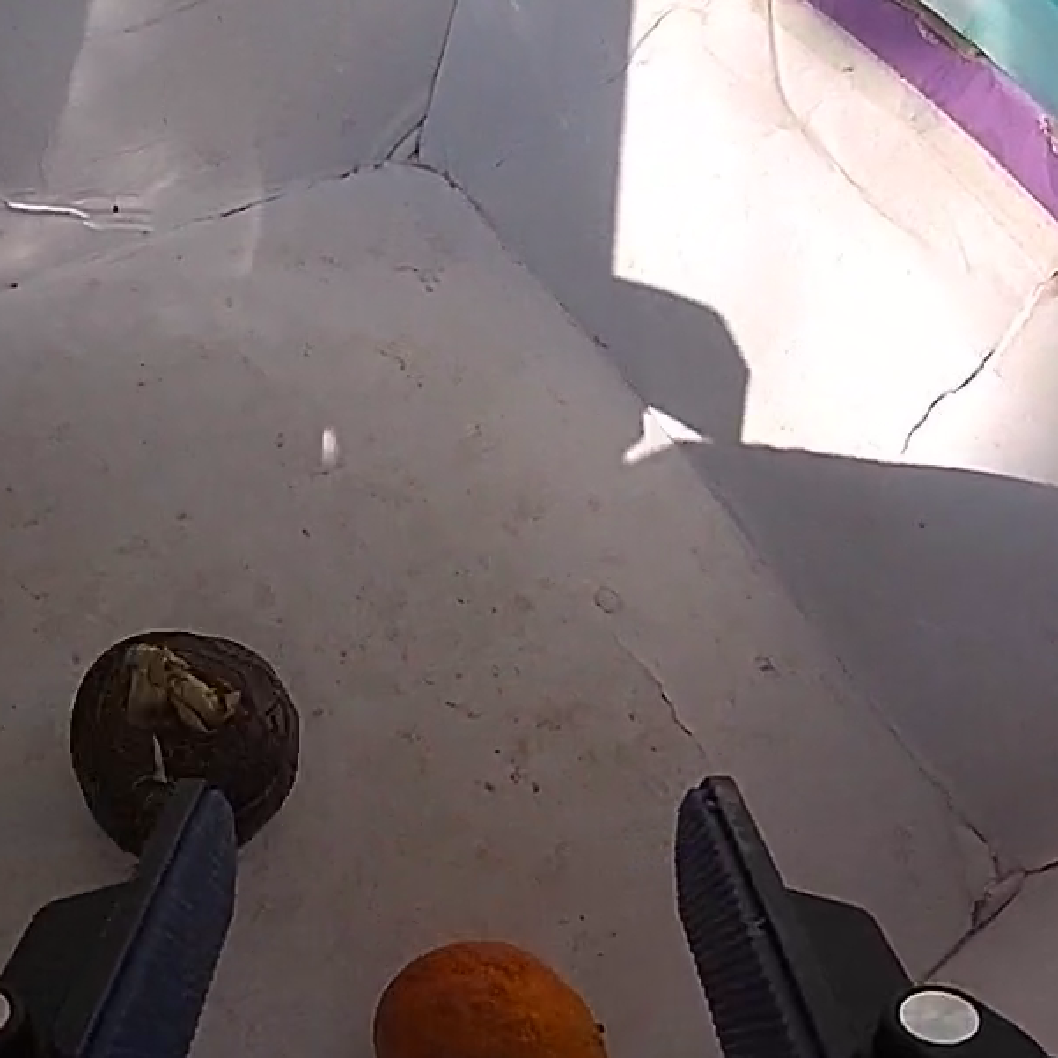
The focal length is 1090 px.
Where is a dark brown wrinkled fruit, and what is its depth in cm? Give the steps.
Location: (169, 705)
Opposite edges: (71, 742), (298, 742)
Size in the image = 298 - 71 = 227 px
Actual size: about 3.9 cm
Distance from the camera = focal length * actual size / size in the image = 1090 * 3.9 / 227 = 18.7 cm
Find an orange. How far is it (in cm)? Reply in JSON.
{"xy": [493, 1053], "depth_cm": 14.1}
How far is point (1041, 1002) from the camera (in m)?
0.14
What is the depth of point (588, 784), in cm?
20.4
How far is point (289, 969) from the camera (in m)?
0.18
